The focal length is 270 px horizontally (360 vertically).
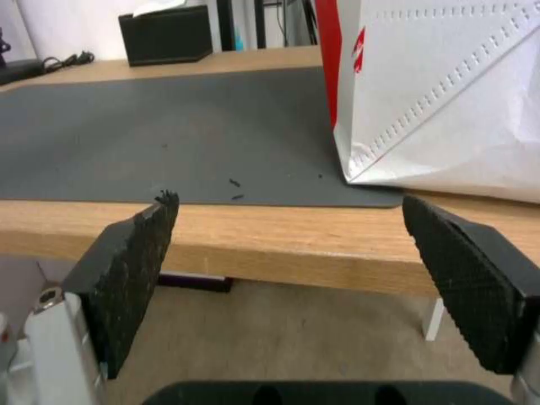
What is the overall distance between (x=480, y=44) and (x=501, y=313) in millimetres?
161

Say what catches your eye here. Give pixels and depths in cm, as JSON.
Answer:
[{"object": "black tissue box", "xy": [166, 35], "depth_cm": 69.3}]

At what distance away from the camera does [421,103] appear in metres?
0.20

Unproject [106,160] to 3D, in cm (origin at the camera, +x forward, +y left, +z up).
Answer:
(33.5, 20.7, 3.8)

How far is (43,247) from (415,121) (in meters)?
0.35

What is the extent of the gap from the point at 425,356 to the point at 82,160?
1.11 metres

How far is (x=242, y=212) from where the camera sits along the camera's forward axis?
245 millimetres

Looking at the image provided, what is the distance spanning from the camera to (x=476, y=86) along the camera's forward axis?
186 mm

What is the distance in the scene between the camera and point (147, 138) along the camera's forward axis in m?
0.37

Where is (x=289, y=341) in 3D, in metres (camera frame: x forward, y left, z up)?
(1.065, -0.068, -0.412)

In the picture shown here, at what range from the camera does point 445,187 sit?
0.702ft

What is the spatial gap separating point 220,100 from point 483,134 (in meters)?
0.36

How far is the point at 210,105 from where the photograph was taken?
1.456 ft

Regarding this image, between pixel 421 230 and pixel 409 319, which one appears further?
pixel 409 319

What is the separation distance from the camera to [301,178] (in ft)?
0.89

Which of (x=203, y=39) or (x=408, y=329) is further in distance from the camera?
(x=408, y=329)

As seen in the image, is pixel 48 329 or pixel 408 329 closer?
pixel 48 329

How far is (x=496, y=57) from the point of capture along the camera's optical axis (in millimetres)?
176
